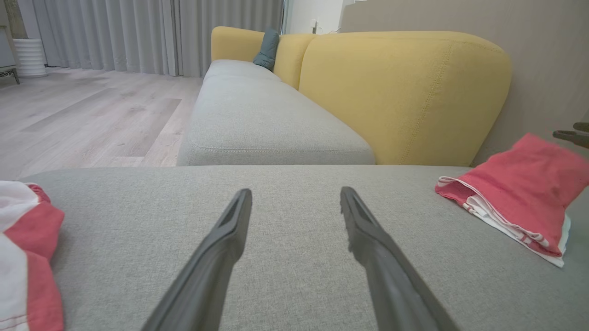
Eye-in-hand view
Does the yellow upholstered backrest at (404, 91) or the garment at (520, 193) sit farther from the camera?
The yellow upholstered backrest, by depth.
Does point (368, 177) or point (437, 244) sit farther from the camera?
Point (368, 177), by depth.
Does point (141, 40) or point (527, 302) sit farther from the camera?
Point (141, 40), by depth.
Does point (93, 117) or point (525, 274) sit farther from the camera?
Point (93, 117), by depth.
